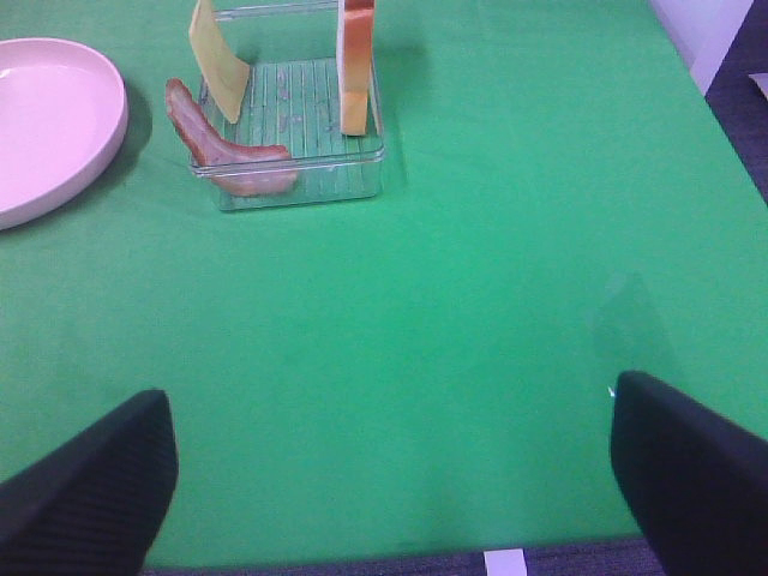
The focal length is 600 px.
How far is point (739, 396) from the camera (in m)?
0.35
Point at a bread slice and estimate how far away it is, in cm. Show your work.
Location: (348, 48)
Opposite edges: (338, 66), (370, 68)
Size in pixels = sqrt((370 - 338)**2 + (68 - 66)**2) = 32 px
Actual size ~ 2.3 cm
Depth = focal length * actual size / size in pixels = 600 * 2.3 / 32 = 43.1 cm
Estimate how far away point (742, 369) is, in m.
0.36
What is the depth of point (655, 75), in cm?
51.5
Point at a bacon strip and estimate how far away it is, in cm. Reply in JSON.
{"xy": [209, 149], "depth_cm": 41.8}
